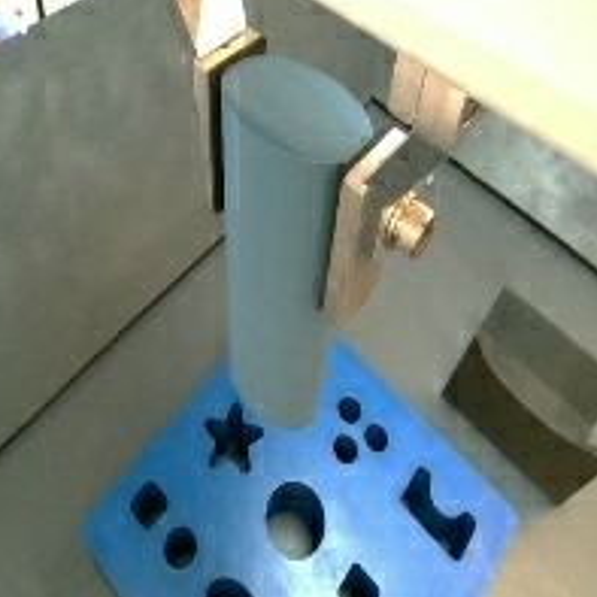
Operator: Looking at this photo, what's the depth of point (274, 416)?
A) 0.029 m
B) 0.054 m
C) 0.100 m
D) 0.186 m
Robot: D
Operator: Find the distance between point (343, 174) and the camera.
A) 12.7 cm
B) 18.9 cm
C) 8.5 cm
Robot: A
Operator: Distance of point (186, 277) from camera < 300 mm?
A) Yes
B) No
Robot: B
